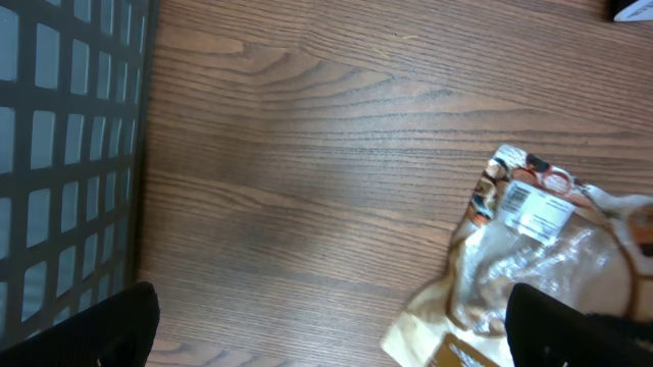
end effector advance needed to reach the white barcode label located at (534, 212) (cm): 20
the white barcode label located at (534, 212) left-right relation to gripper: right
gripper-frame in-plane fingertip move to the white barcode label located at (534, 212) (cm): 20 to the right, then 9 down
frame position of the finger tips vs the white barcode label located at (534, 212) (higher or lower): lower
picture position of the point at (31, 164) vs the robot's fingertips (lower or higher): higher
